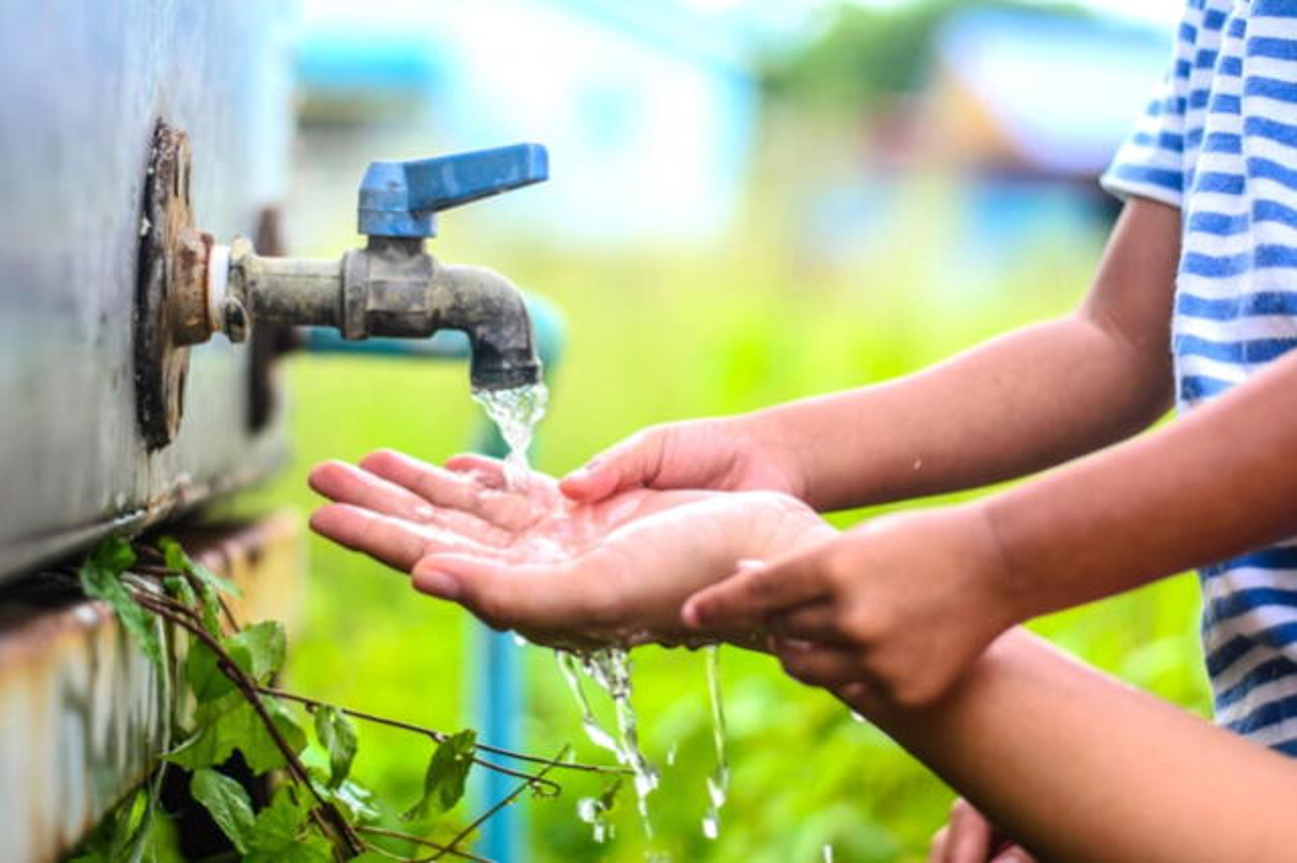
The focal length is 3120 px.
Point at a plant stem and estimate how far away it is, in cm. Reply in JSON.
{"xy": [444, 736], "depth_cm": 86.0}
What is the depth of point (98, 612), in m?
0.770
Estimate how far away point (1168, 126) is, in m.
1.006
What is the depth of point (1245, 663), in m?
0.901
